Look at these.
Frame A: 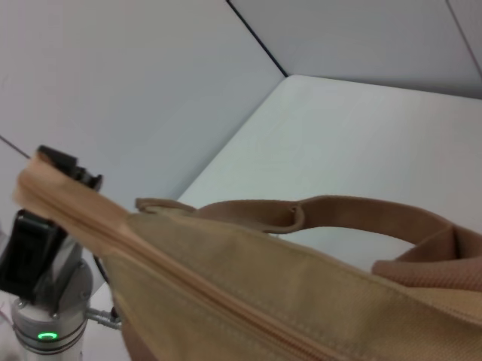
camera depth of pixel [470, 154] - 463 mm.
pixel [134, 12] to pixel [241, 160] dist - 282 mm.
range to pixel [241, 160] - 748 mm.
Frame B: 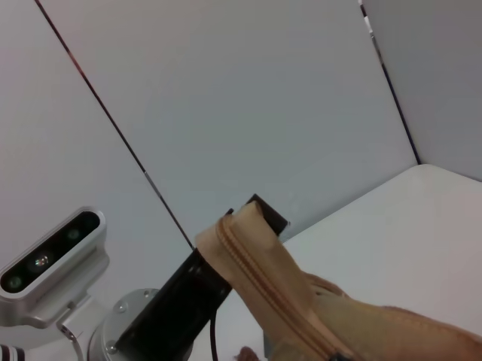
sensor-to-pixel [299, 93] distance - 701 mm.
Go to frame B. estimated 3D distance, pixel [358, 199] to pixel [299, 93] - 207 mm.
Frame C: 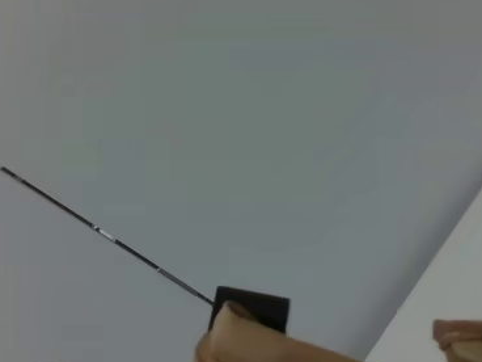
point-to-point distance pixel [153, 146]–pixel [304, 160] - 143 mm.
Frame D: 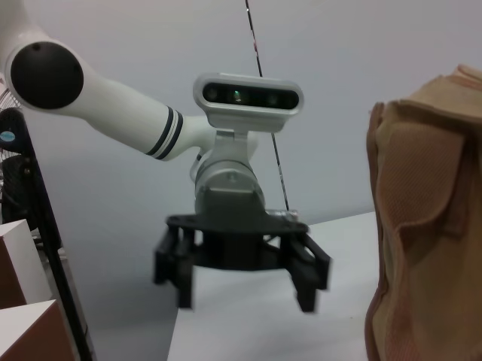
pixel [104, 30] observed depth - 773 mm.
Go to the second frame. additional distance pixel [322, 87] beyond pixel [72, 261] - 443 mm.
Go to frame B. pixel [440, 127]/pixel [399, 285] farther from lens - Pixel [440, 127].
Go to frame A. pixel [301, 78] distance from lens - 793 mm.
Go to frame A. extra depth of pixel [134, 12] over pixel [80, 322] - 385 mm.
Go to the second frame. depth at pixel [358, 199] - 765 mm.
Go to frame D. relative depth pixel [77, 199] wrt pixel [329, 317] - 321 mm.
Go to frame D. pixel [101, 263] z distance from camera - 837 mm.
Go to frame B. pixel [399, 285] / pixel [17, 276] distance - 434 mm.
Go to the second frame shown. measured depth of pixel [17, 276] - 245 mm.
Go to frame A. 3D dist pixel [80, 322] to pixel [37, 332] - 28 mm.
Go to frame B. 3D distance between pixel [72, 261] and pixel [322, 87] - 529 mm.
